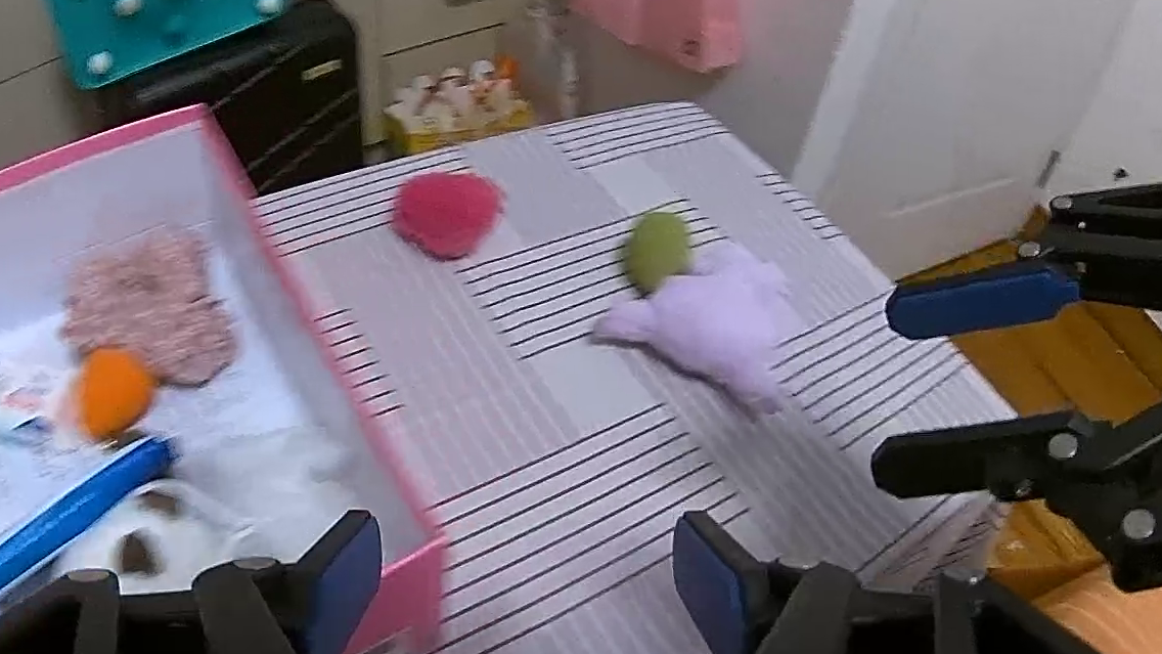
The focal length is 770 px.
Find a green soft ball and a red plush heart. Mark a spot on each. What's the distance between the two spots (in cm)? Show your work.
Green soft ball: at (657, 252), depth ≈ 44.9 cm
Red plush heart: at (447, 214), depth ≈ 44.9 cm
Offset across the image ≈ 12.7 cm
Depth offset = 44.9 - 44.9 = 0.0 cm
Total distance = √(offset across the image² + depth offset²) = √(12.7² + 0.0²) = 12.7 cm
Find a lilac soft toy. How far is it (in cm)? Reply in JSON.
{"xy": [721, 321], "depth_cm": 40.7}
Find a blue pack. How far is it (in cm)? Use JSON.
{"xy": [51, 526], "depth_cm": 25.1}
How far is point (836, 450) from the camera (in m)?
0.397
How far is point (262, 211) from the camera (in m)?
0.482
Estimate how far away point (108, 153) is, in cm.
35.6
